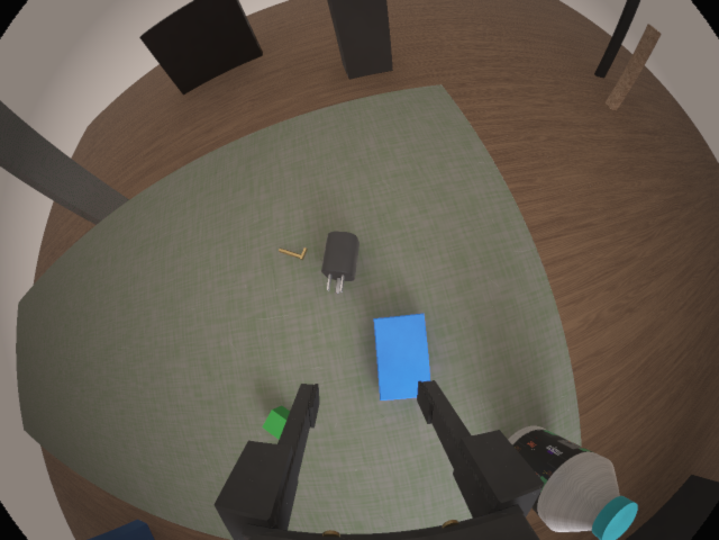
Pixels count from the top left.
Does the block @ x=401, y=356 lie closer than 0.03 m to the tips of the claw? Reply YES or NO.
NO
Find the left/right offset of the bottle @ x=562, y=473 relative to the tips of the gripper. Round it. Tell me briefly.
Looks like 0.13 m right.
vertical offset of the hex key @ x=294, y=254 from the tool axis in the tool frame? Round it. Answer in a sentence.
I'd say 0.09 m up.
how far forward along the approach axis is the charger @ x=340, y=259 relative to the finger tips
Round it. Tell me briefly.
Still 0.08 m.
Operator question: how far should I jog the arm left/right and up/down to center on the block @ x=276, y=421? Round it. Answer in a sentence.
Adjust 0.08 m left and 0.07 m down.
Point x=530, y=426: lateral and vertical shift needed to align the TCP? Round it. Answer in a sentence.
0.17 m right and 0.08 m down should do it.
